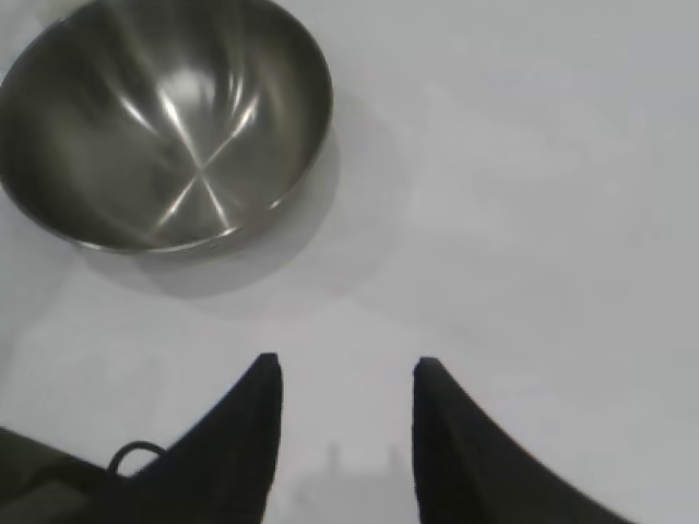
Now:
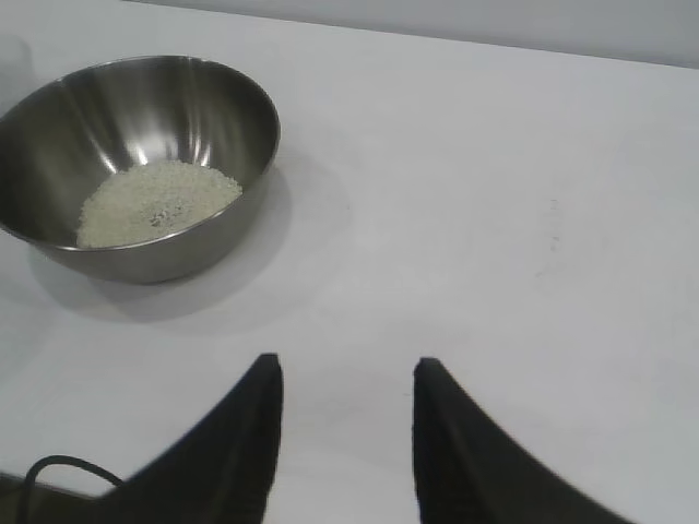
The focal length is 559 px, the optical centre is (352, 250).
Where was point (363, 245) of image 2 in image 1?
[414, 229]
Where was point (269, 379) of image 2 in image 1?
on the gripper
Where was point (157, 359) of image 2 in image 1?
[194, 346]
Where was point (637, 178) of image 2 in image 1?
out of view
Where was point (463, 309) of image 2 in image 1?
[515, 321]
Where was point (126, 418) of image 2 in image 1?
[162, 408]
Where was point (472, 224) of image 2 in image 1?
[539, 213]
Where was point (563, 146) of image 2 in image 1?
[663, 114]
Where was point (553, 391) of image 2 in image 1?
[598, 429]
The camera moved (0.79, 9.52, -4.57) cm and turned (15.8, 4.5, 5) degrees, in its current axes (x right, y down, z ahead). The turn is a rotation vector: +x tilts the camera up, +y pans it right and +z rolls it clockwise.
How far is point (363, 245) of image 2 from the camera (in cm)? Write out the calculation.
Match in image 1: (414, 229)
Lens distortion: small
Corrected for the turn = (414, 229) rotated by (-15.8, -4.5, -5) degrees = (375, 382)
Shift in y = 382 − 245 = 137 px
Pixels from centre = 382 − 250 = 132 px
Depth = (focal length × move down − pixels from centre × move ahead) ÷ shift = (559 × 9.52 − 132 × (-4.57)) ÷ 137 = (5321.68 − (-603.24)) ÷ 137 = 5924.92 ÷ 137 = 43.2 cm
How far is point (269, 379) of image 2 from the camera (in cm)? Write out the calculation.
Match in image 1: it moves with the camera, so can't triangulate
Depth ≈ 10.5 cm
